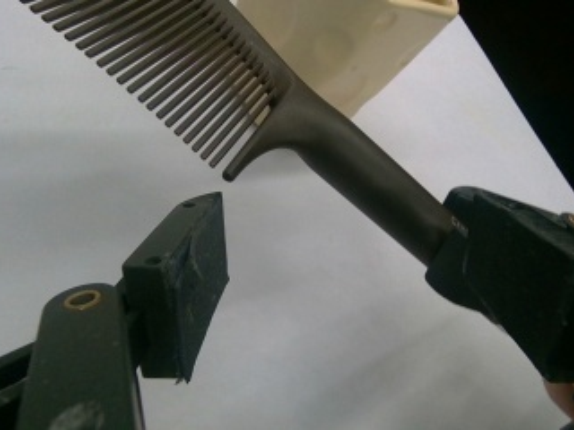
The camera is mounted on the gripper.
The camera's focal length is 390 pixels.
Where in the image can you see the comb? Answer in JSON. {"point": [286, 99]}
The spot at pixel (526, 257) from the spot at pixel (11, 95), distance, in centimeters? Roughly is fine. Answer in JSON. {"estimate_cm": 21}
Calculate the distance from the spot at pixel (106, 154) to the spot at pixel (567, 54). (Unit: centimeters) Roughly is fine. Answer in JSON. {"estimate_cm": 116}
